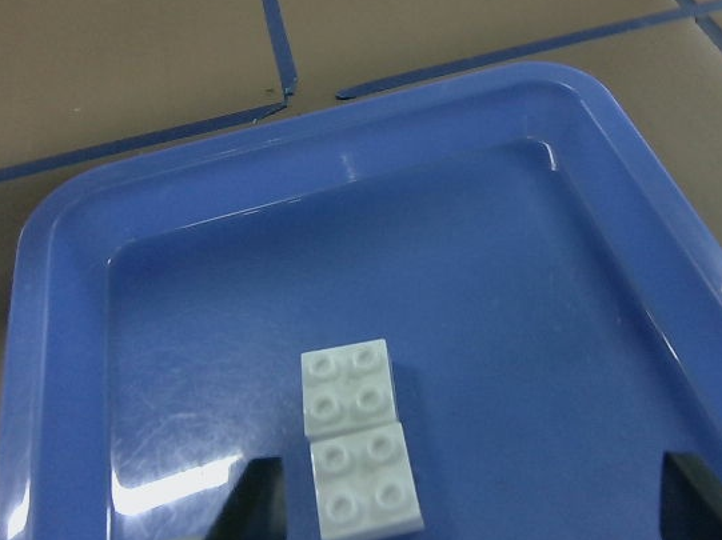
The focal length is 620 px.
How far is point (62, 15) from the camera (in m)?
0.411
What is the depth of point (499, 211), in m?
0.286
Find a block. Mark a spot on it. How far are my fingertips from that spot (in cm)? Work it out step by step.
Where the fingertips would meet: pixel (470, 474), depth ≈ 16.0 cm
Block: pixel (362, 470), depth ≈ 20.4 cm
Ahead = object depth − fingertip depth = 20.4 − 16.0 = 4.4 cm
Right of the fingertips ≈ -3.3 cm
Down from the fingertips ≈ 1.5 cm
Straight-line distance = √(ahead² + right² + down²) = √(4.4² + (-3.3)² + 1.5²) = 5.7 cm
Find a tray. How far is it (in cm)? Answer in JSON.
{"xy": [487, 220], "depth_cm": 28.3}
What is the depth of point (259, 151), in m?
0.279
